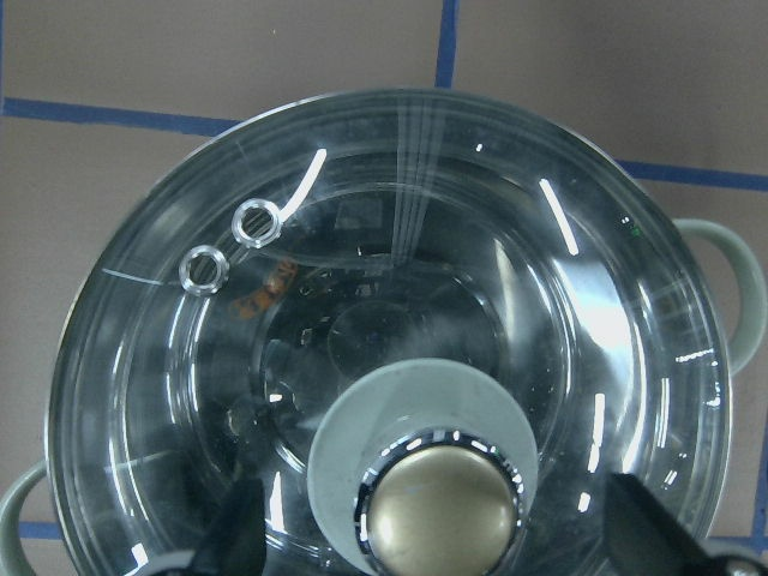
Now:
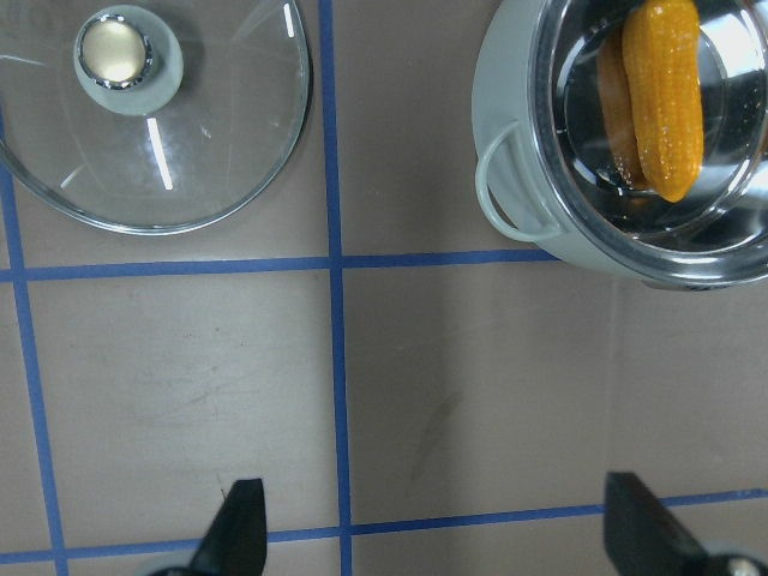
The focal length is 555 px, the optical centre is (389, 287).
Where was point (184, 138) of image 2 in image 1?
out of view
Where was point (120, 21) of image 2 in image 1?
out of view
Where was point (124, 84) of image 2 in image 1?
out of view
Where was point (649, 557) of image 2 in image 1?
on the gripper
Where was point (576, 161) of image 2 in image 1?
[286, 446]
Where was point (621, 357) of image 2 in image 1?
out of view
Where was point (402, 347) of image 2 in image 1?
out of view
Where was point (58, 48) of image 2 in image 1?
out of view
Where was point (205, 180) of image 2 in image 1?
out of view
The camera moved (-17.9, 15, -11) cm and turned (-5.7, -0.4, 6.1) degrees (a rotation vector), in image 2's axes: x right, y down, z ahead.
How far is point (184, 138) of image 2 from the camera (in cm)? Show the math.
Match in image 1: out of view, so can't triangulate
Depth ~ 41.6 cm
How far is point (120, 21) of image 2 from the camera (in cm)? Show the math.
Match in image 1: out of view, so can't triangulate
Depth ~ 34.1 cm
